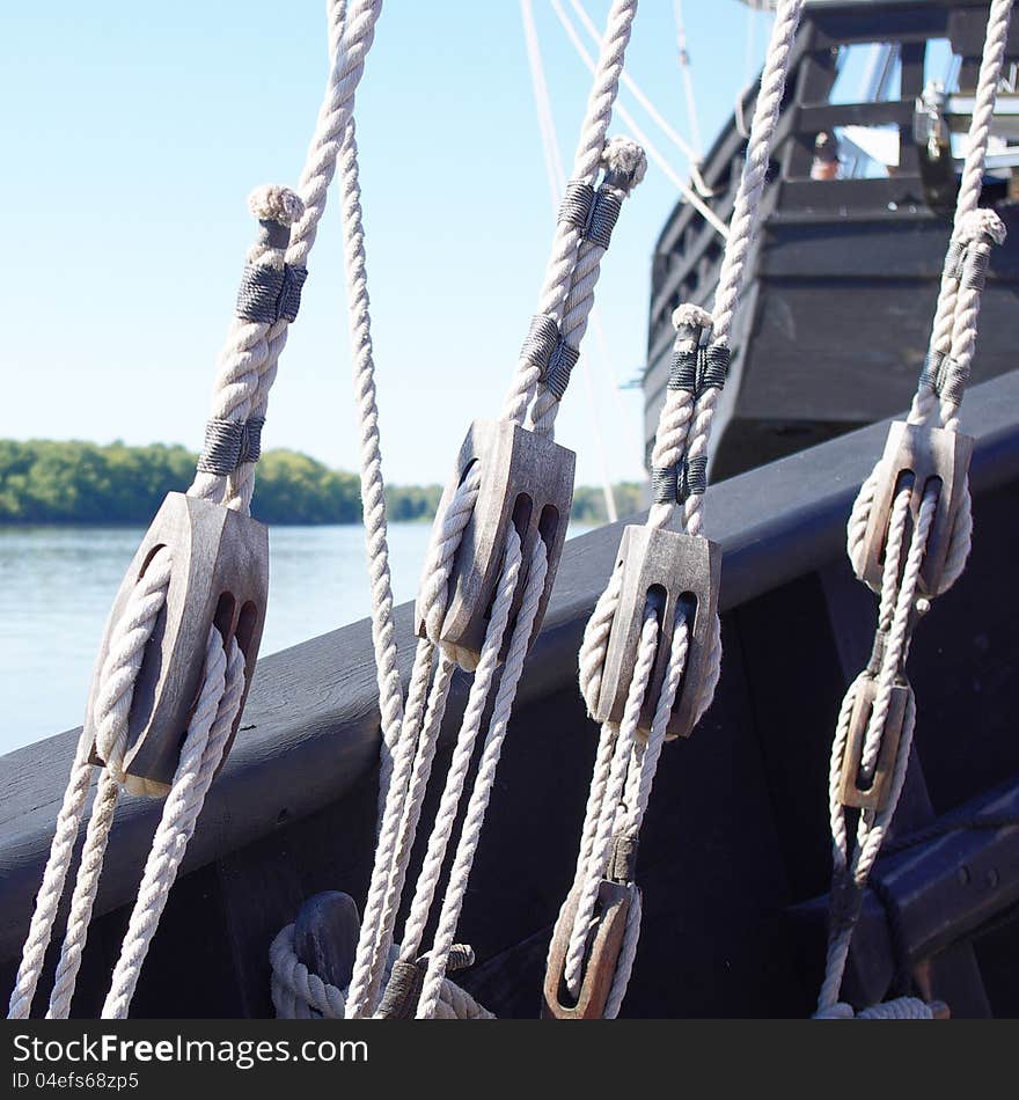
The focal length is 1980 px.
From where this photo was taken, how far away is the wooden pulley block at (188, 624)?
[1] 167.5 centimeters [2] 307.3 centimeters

1

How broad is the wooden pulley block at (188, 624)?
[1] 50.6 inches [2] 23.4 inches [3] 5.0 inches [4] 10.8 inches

3

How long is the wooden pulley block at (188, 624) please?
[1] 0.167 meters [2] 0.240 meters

2

